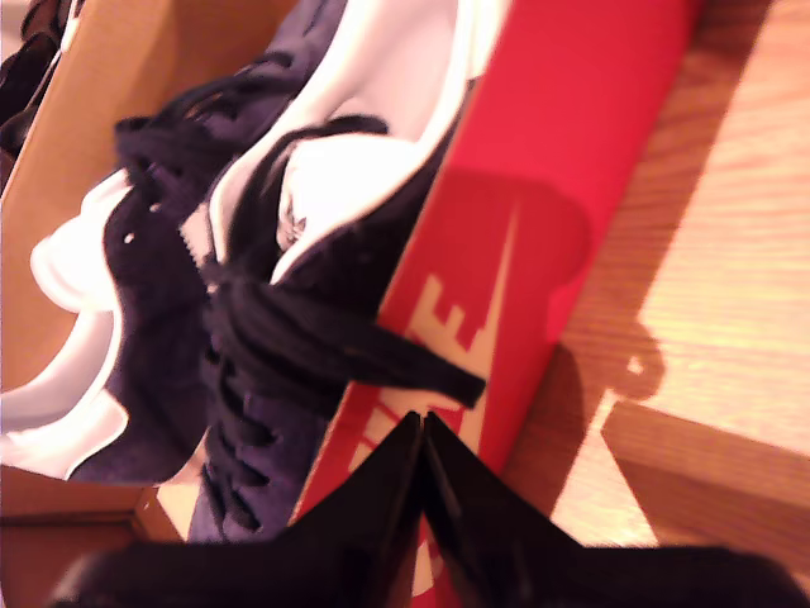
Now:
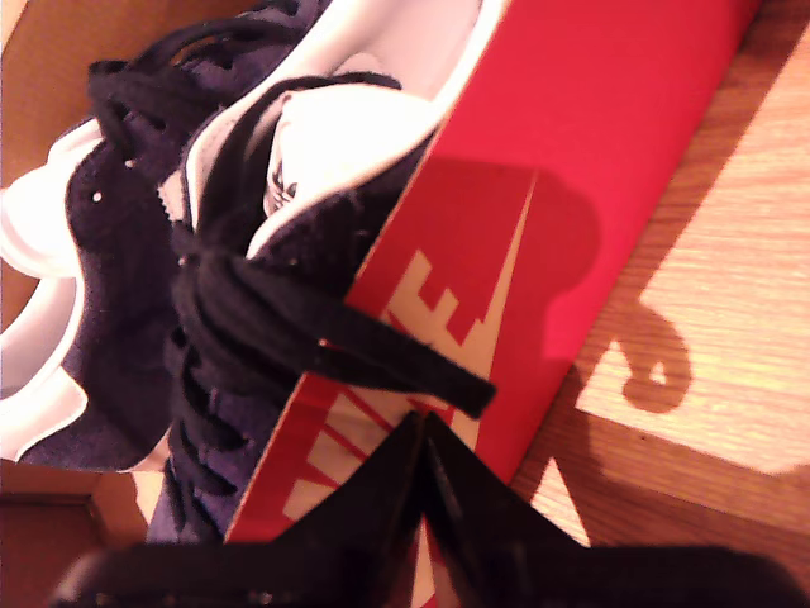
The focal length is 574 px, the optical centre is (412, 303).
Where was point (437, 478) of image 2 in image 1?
on the gripper
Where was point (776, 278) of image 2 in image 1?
[743, 250]
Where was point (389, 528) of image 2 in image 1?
on the gripper
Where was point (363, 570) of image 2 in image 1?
on the gripper
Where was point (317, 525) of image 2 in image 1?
on the gripper
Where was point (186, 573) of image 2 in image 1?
on the gripper
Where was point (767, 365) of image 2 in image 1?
[737, 326]
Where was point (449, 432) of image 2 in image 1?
on the gripper
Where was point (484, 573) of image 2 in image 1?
on the gripper
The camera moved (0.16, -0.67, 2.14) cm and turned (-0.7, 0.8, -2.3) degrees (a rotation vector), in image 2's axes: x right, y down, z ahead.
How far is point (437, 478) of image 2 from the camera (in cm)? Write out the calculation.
Same point in image 1: it moves with the camera, so can't triangulate
Depth ≈ 10.2 cm
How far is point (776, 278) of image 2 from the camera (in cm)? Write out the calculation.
Same point in image 1: (743, 250)
Lens distortion: small
With the camera's turn undone = (743, 250) rotated by (0.7, -0.8, 2.3) degrees = (735, 256)
Disparity in x = 735 − 776 = -41 px
Pixels from centre = 735 − 412 = 323 px
Depth = (focal length × move right − pixels from centre × move ahead) / disparity = (574 × 0.16 − 323 × 2.14) / (-41) = (91.84 − 691.22) / (-41) = -599.38 / (-41) = 14.6 cm
